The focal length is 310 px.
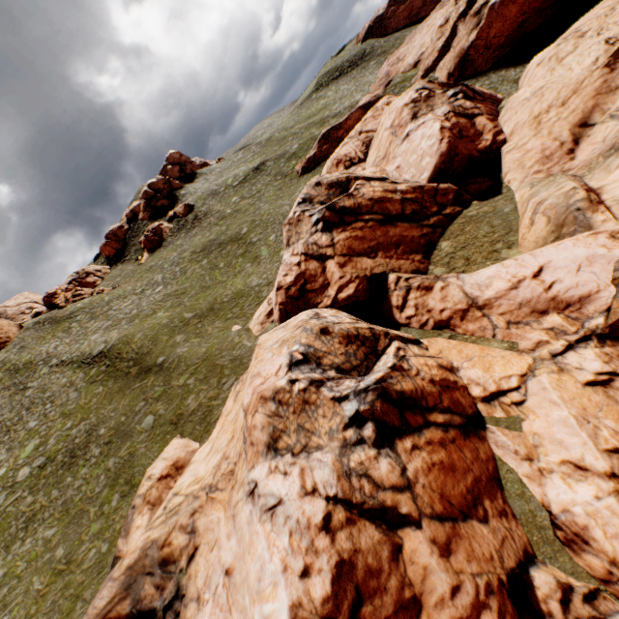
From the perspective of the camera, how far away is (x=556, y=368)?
1327cm

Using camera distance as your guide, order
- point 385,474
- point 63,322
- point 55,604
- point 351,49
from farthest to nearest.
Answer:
point 351,49, point 63,322, point 55,604, point 385,474

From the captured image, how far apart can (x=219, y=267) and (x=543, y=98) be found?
35.3 metres

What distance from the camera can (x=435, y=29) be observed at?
4625 centimetres

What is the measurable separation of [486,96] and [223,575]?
3958cm

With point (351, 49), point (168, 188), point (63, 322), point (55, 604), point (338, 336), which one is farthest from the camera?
point (351, 49)

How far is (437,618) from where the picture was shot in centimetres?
856

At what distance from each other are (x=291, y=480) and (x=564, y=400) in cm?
1097

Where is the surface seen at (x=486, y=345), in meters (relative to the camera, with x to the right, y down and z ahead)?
(9.25, 1.89, 16.12)

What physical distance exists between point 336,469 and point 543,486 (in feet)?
25.6

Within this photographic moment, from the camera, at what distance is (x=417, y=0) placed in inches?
2618

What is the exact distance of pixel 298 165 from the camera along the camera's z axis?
49469 millimetres

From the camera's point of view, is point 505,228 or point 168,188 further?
point 168,188

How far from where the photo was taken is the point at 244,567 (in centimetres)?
1097

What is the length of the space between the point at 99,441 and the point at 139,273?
111ft

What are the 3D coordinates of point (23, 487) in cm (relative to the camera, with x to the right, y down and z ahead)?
(-2414, 1507, 2614)

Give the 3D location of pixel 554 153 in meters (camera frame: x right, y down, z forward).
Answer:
(16.61, -10.58, 20.97)

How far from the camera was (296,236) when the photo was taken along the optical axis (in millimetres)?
25062

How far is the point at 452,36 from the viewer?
42438 millimetres

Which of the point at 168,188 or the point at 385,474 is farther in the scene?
the point at 168,188

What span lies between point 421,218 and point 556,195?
809cm

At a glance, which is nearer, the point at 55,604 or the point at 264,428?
the point at 264,428

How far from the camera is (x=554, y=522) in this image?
420 inches
